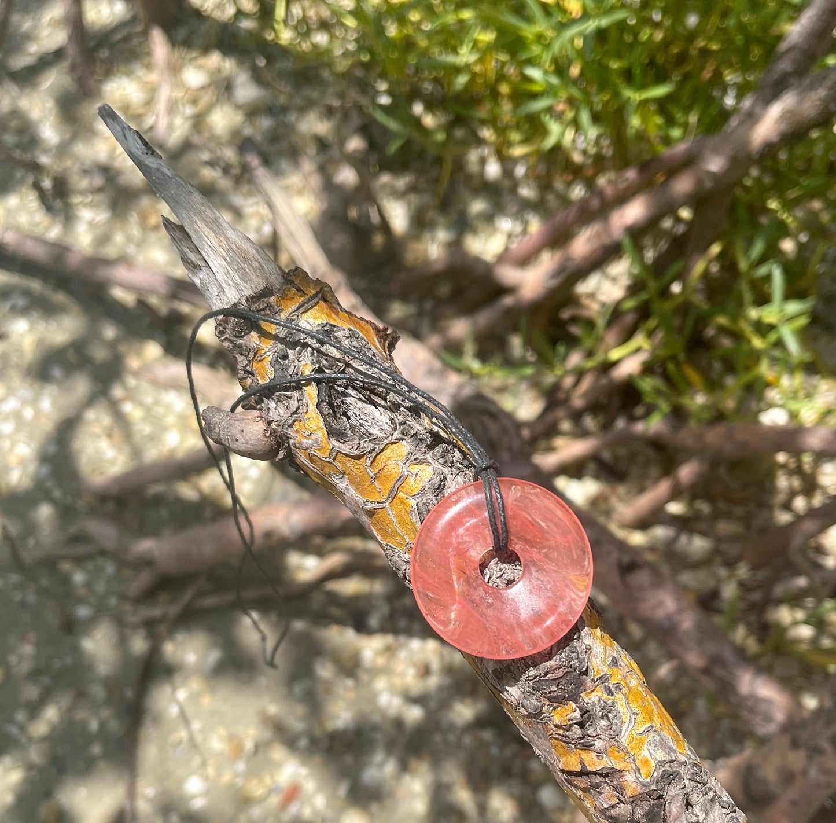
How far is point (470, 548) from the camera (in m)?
0.195
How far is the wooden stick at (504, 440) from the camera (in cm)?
31.0
